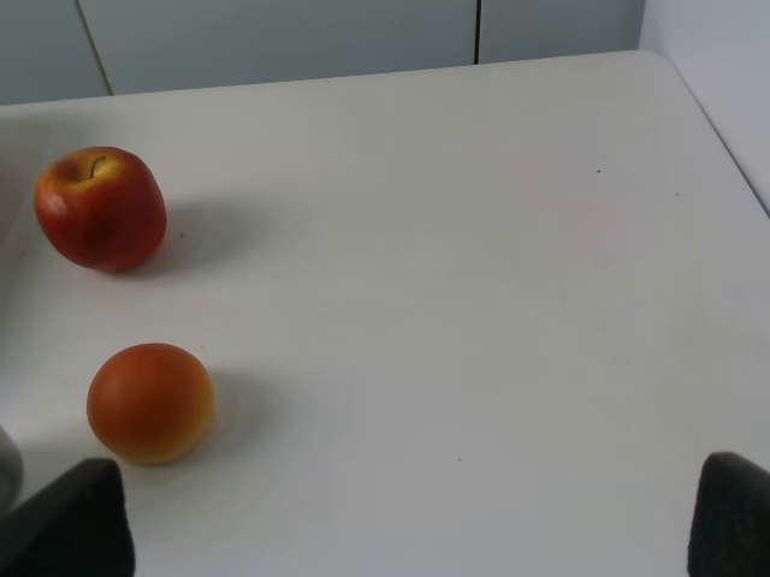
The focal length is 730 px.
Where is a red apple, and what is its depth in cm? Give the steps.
Position in the image: (102, 209)
Opposite edges: (72, 152), (131, 269)
Size in pixels = √((131 − 72)² + (269 − 152)²) = 131 px
True size ≈ 8.7 cm
Distance = focal length × true size / size in pixels = 730 × 8.7 / 131 = 48.5 cm
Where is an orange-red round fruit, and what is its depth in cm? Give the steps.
Position in the image: (149, 402)
Opposite edges: (150, 344), (150, 464)
Size in pixels = 464 − 344 = 120 px
True size ≈ 6.6 cm
Distance = focal length × true size / size in pixels = 730 × 6.6 / 120 = 40.1 cm
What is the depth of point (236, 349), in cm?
46.9
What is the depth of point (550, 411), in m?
0.430
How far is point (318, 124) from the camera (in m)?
0.618
